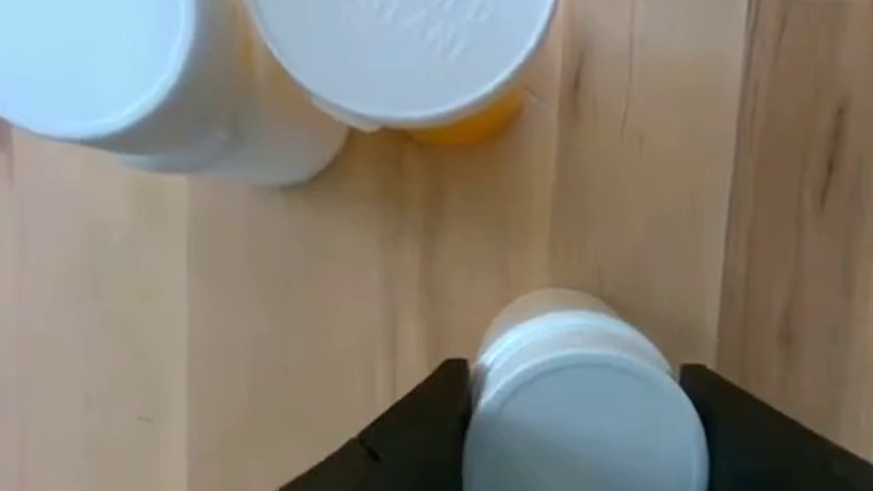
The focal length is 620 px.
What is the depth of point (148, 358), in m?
0.157
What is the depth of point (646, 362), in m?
0.087
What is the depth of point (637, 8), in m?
0.149
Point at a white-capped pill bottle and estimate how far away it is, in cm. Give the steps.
Pixel: (579, 457)
Opposite edges: (468, 427), (707, 454)
Span in pixels = √((707 − 468)² + (454 − 427)²) = 241 px
Actual span ≈ 3.4 cm
Depth = focal length × actual span / span in pixels = 620 × 3.4 / 241 = 8.7 cm
